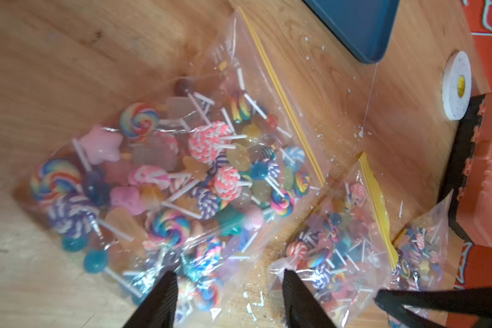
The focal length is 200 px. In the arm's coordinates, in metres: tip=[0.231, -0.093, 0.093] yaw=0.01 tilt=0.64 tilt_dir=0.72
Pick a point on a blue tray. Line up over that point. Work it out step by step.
Blue tray: pixel (352, 16)
Going straight down, the gripper lands at: (185, 232)
Error right in the image: about 0.211 m
Error up in the image: about 0.204 m
Image right, in the arm's axes = (cos(yaw), sin(yaw)) = (cos(0.01), sin(0.01)) = (1.000, 0.010)
Image up, in the arm's axes = (-sin(yaw), cos(yaw)) = (-0.010, 1.000)
Move = error right * image right + error up * image up = 0.211 * (1.000, 0.010) + 0.204 * (-0.010, 1.000) = (0.209, 0.206) m
Goal = tip + move = (0.231, -0.093) + (0.209, 0.206) = (0.440, 0.113) m
Length of the move = sqrt(0.209^2 + 0.206^2) = 0.293 m
Lined up already (within 0.02 m)? 0.293 >= 0.02, so no
